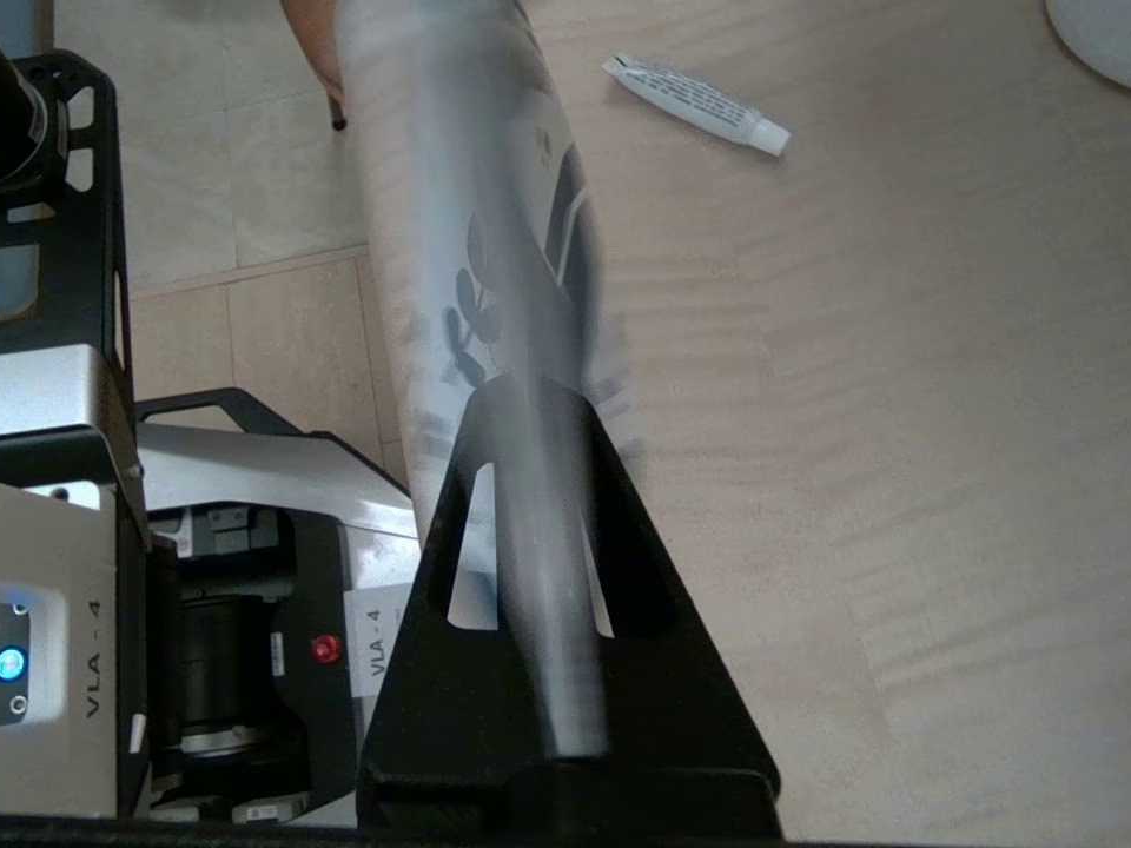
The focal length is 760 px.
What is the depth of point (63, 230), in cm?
50.2
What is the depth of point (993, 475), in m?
0.247
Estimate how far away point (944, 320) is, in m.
0.265
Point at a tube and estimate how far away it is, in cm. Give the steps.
Pixel: (675, 92)
Edge pixels: (608, 61), (784, 145)
Size in pixels = sqrt((784 - 608)^2 + (145 - 61)^2) = 195 px
Real size ≈ 7.7 cm
Depth = focal length * real size / size in pixels = 760 * 7.7 / 195 = 30.0 cm
